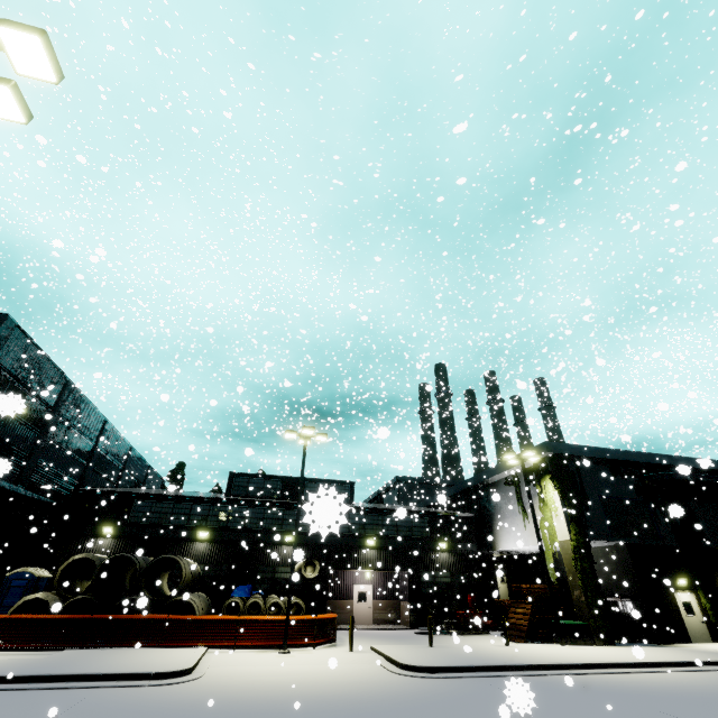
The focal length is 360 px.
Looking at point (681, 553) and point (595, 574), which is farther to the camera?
point (681, 553)

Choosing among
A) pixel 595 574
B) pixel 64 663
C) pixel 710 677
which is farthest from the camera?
pixel 595 574

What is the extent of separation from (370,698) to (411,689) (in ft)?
5.68

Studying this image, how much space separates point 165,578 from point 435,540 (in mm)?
19133

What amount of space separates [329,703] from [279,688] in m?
2.22

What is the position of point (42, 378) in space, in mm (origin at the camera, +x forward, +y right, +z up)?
(24094, -21270, -1318)

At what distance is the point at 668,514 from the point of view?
24031 mm

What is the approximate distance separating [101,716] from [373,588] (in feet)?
73.7

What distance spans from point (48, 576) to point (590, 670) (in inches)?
1067

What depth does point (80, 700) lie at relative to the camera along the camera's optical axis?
9.40 m

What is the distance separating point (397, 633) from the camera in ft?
75.1

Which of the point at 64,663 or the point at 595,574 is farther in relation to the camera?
the point at 595,574

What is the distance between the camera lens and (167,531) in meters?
24.8

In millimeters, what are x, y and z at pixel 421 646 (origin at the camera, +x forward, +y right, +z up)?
(17062, 2959, -13677)

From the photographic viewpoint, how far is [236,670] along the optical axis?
1298 centimetres

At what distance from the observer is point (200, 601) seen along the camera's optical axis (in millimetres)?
18531

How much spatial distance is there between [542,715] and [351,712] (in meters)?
4.85

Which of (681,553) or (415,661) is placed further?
(681,553)

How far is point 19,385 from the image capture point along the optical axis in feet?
72.6

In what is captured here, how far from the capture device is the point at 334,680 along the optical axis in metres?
11.9

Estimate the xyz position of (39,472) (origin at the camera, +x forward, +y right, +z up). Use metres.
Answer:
(25.23, -22.43, -8.00)

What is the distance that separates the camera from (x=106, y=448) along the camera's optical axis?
3441cm

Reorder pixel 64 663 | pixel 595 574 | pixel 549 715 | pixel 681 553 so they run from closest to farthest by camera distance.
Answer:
pixel 549 715, pixel 64 663, pixel 595 574, pixel 681 553
